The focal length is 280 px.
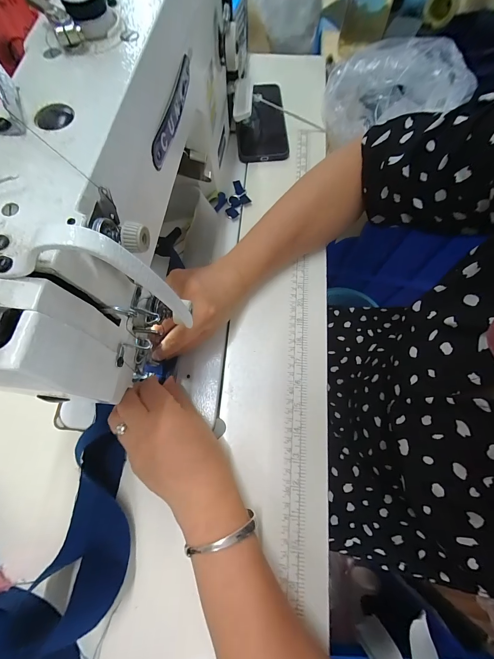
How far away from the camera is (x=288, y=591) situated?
0.253 metres

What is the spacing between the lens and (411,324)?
28.9 centimetres

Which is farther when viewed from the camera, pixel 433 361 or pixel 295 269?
pixel 295 269

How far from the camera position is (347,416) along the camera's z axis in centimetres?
47.3

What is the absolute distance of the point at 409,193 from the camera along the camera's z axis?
28.2 centimetres

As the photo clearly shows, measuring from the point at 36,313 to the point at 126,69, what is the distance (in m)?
0.163

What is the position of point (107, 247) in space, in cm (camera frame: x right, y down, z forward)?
(-5.5, -3.2, 10.9)

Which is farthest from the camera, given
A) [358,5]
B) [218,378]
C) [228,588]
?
[358,5]

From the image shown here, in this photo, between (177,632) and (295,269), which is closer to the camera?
(177,632)

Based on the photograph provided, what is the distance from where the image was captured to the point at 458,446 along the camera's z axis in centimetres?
23.4

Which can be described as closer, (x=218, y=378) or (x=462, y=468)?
(x=462, y=468)

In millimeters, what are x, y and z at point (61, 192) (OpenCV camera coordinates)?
(-90, -66, 134)

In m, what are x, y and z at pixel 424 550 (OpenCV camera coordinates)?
(0.233, 0.290, 0.363)

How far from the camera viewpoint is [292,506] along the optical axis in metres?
0.276

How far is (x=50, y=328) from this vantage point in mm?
122

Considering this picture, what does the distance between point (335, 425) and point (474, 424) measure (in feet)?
0.874

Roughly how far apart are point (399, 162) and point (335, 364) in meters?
0.316

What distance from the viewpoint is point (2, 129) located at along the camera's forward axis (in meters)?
0.146

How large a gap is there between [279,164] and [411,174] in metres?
0.222

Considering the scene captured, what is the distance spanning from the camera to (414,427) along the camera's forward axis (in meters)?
0.279

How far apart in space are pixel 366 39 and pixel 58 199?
798 millimetres

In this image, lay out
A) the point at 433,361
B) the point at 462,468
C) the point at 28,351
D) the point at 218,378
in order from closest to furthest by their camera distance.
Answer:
the point at 28,351 < the point at 462,468 < the point at 433,361 < the point at 218,378

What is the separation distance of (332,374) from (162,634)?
1.293 ft
